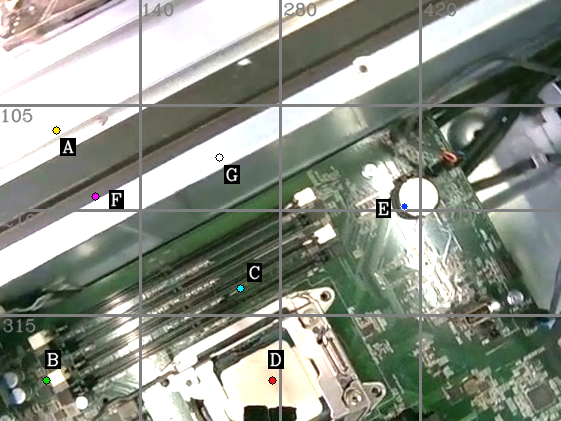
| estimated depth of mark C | 24.1 centimetres |
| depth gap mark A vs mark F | 17.4 centimetres |
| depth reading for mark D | 23.1 centimetres |
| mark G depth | 10.0 centimetres |
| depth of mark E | 25.0 centimetres |
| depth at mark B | 22.8 centimetres |
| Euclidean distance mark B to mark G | 19.5 centimetres |
